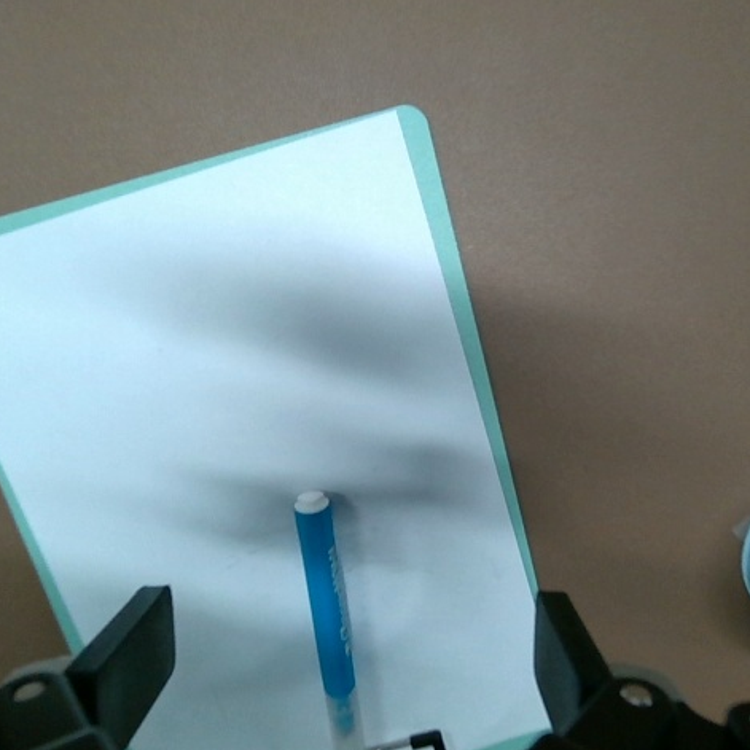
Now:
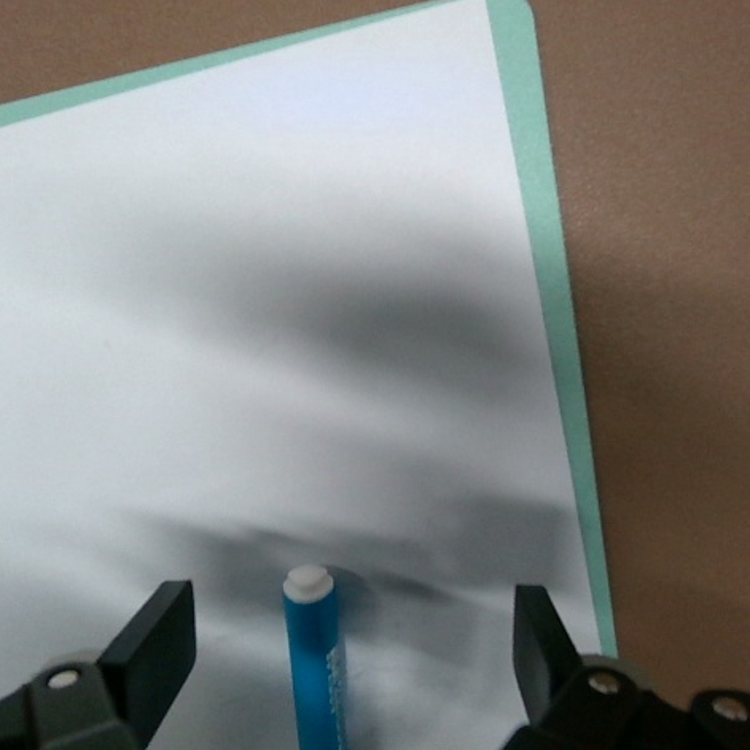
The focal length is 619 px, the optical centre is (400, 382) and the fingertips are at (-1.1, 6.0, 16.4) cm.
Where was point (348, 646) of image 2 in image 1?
[341, 547]
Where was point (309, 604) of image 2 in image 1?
[313, 514]
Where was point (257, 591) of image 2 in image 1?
[276, 513]
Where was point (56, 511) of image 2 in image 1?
[127, 473]
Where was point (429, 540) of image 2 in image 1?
[391, 474]
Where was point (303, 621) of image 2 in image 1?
[310, 531]
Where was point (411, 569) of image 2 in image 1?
[380, 491]
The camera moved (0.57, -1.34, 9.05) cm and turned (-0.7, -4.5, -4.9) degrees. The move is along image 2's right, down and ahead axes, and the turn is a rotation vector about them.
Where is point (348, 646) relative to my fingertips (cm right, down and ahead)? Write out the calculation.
Match in image 1: (341, 547)
Lens distortion: small
With the camera's turn undone = (341, 547) rotated by (0.7, 4.5, 4.9) degrees = (376, 535)
Shift in y = 535 - 646 = -111 px
Pixels from centre = 535 - 382 = 153 px
Depth = (focal length * move down - pixels from centre * move ahead) / shift = (619 * (-1.34) - 153 * 9.05) / (-111) = (-829.46 - 1384.65) / (-111) = -2214.11 / (-111) = 19.9 cm
Right of the camera = (x - centre x) * depth / focal length = (348 - 400) * 19.9 / 619 = -1.7 cm
Down from the camera = (y - centre y) * depth / focal length = (646 - 382) * 19.9 / 619 = 8.5 cm
From the fingertips = (right, down, depth) - fingertips = (-1.7, 8.5, 19.9) - (-1.1, 6.0, 16.4) = (-0.6, 2.5, 3.5) cm
Would the fingertips close on that exact spot? no
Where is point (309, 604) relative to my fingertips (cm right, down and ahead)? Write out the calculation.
Match in image 1: (313, 514)
Lens distortion: small
With the camera's turn undone = (313, 514) rotated by (0.7, 4.5, 4.9) degrees = (352, 499)
Shift in y = 499 - 604 = -105 px
Pixels from centre = 499 - 382 = 117 px
Depth = (focal length * move down - pixels from centre * move ahead) / shift = (619 * (-1.34) - 117 * 9.05) / (-105) = (-829.46 - 1058.85) / (-105) = -1888.31 / (-105) = 18.0 cm
Right of the camera = (x - centre x) * depth / focal length = (309 - 400) * 18.0 / 619 = -2.6 cm
Down from the camera = (y - centre y) * depth / focal length = (604 - 382) * 18.0 / 619 = 6.5 cm
From the fingertips = (right, down, depth) - fingertips = (-2.6, 6.5, 18.0) - (-1.1, 6.0, 16.4) = (-1.5, 0.5, 1.6) cm
Would the fingertips close on that exact spot? no
